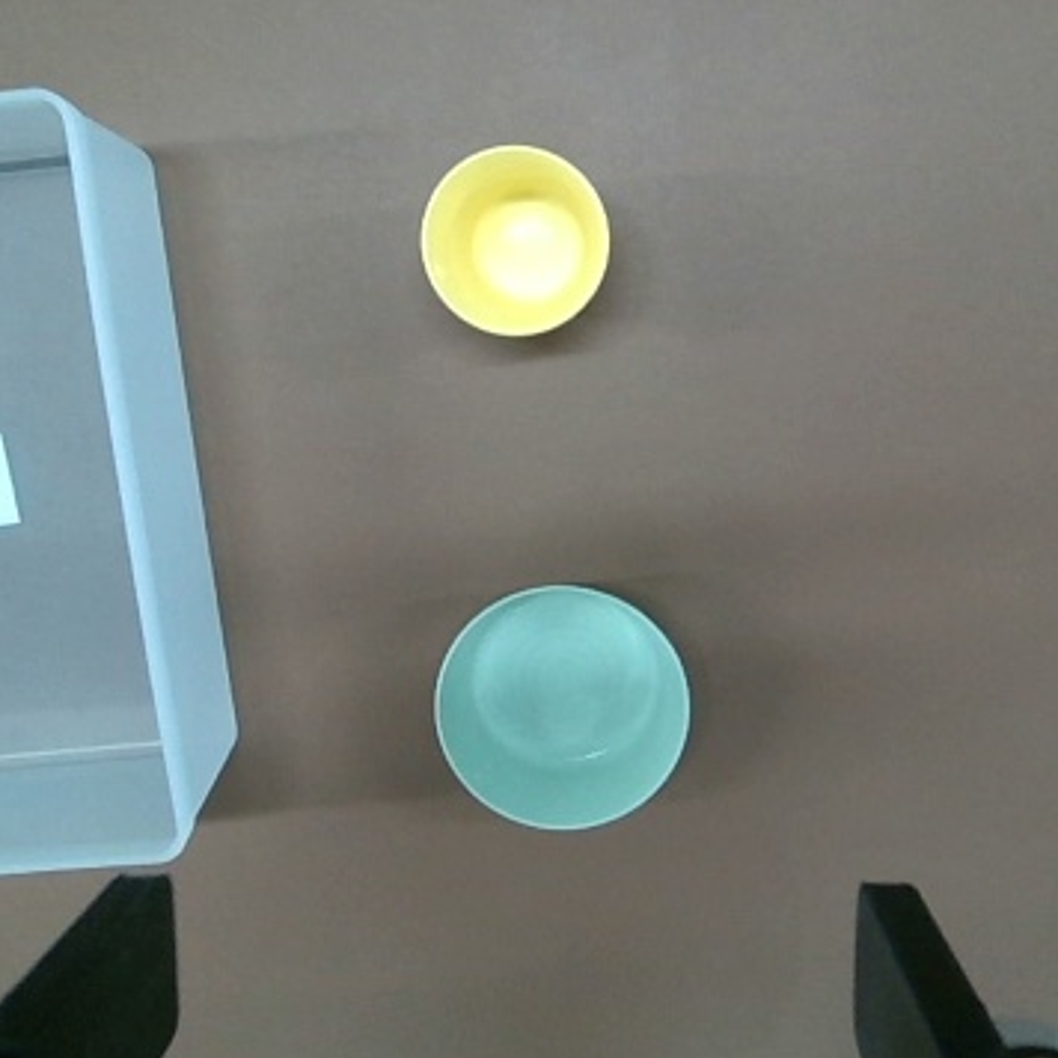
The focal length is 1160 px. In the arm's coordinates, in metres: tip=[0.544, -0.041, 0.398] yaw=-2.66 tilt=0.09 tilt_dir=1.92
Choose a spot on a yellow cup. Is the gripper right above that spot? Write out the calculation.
Yellow cup: at (515, 236)
Spot straight below the gripper: (582, 445)
Gap right in the image ~ -0.029 m
Gap up in the image ~ 0.101 m
Image right, in the arm's axes = (cos(yaw), sin(yaw)) = (cos(-2.66), sin(-2.66)) = (-0.886, -0.463)
Image up, in the arm's axes = (-sin(yaw), cos(yaw)) = (0.463, -0.886)
Move = gap right * image right + gap up * image up = -0.029 * (-0.886, -0.463) + 0.101 * (0.463, -0.886) = (0.072, -0.076) m
Goal = tip + move = (0.544, -0.041) + (0.072, -0.076) = (0.616, -0.117) m
Length of the move = sqrt(0.072**2 + (-0.076)**2) = 0.105 m
Lined up (within 0.02 m)? 0.105 >= 0.02, so no
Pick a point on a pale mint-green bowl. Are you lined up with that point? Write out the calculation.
Pale mint-green bowl: at (563, 702)
Spot straight below the gripper: (582, 445)
Gap right in the image ~ -0.013 m
Gap up in the image ~ -0.131 m
Image right, in the arm's axes = (cos(yaw), sin(yaw)) = (cos(-2.66), sin(-2.66)) = (-0.886, -0.463)
Image up, in the arm's axes = (-sin(yaw), cos(yaw)) = (0.463, -0.886)
Move = gap right * image right + gap up * image up = -0.013 * (-0.886, -0.463) + (-0.131) * (0.463, -0.886) = (-0.049, 0.122) m
Goal = tip + move = (0.544, -0.041) + (-0.049, 0.122) = (0.495, 0.081) m
Length of the move = sqrt((-0.049)**2 + 0.122**2) = 0.131 m
Lined up (within 0.02 m)? 0.131 >= 0.02, so no
